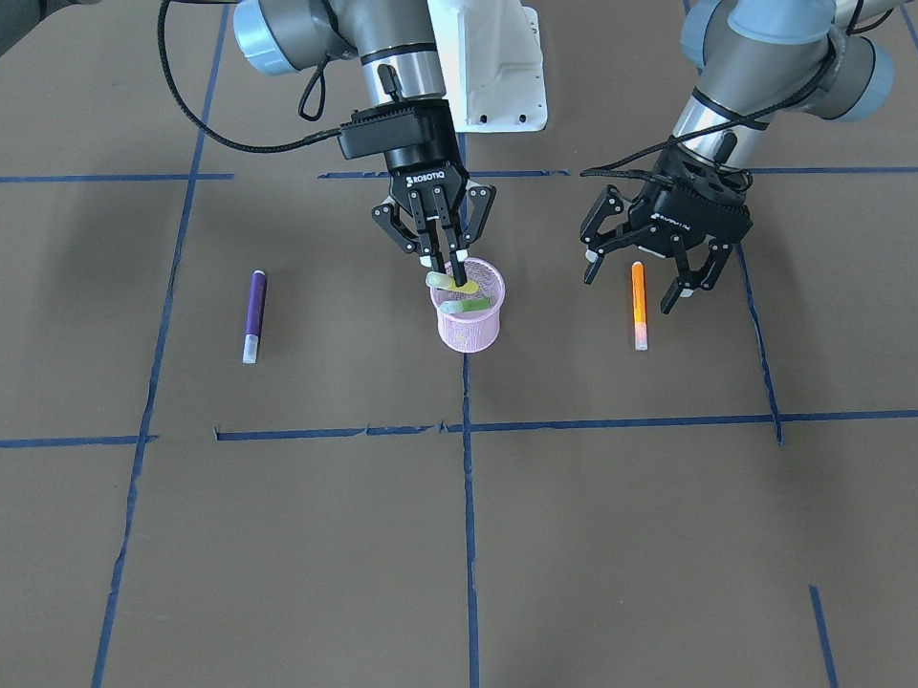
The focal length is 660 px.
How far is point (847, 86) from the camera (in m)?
0.592
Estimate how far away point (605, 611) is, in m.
0.753
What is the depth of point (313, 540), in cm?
77.2
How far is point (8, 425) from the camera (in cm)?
81.1
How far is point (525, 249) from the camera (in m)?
0.945
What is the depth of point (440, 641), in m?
0.733
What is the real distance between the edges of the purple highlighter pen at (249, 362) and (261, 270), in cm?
13.2
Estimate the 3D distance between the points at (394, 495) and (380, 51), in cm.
49.1
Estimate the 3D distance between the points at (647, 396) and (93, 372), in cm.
71.4
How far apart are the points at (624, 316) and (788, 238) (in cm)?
28.3
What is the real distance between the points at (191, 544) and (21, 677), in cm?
20.5
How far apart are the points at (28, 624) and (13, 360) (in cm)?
33.0
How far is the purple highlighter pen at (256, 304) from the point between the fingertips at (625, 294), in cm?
49.3
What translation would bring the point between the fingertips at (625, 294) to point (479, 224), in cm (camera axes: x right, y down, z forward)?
-15.7, -6.7, -5.4
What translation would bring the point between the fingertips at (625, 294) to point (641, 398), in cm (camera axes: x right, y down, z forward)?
4.3, 12.4, 13.5
